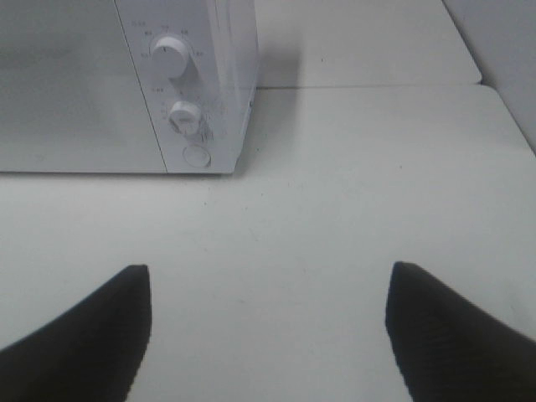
The distance between the lens and the round button seen at [170, 52] is 425 mm.
Width-wise, the round button seen at [170, 52] comes in at 38 mm.
Taking depth into account, the microwave seen at [120, 85] and the round button seen at [170, 52] are 88 mm apart.
